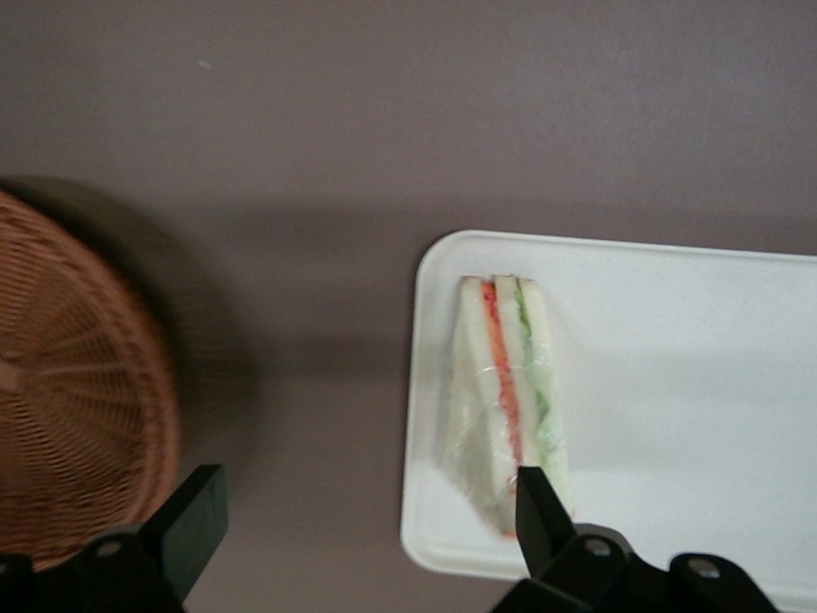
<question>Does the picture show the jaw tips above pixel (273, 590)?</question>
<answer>yes</answer>
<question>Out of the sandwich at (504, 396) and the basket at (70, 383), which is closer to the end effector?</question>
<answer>sandwich</answer>
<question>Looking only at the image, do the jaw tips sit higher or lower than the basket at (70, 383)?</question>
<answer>lower</answer>
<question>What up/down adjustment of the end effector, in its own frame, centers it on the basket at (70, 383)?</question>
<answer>0.030 m down</answer>
